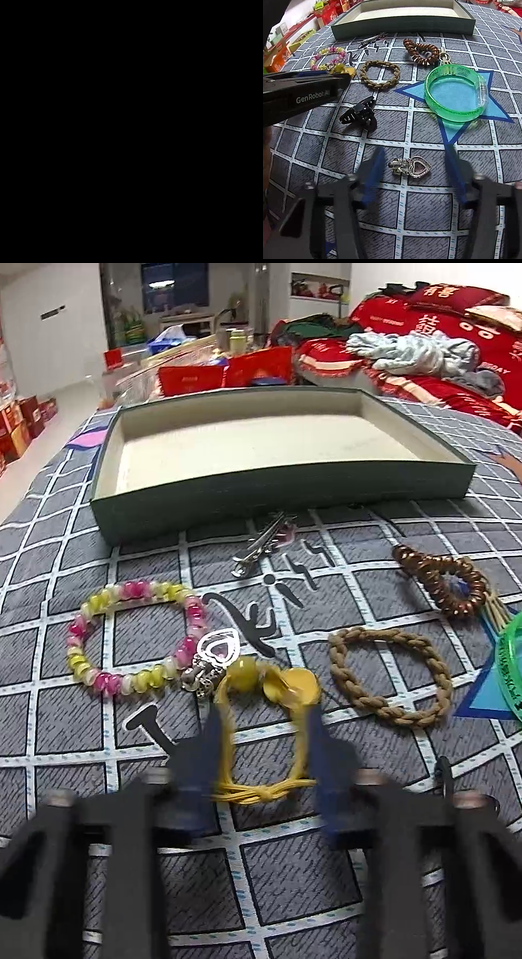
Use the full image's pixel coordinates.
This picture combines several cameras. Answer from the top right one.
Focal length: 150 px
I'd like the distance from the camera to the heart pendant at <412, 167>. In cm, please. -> Depth: 11.6 cm.
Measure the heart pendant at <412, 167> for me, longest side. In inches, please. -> Estimated 1.3 in.
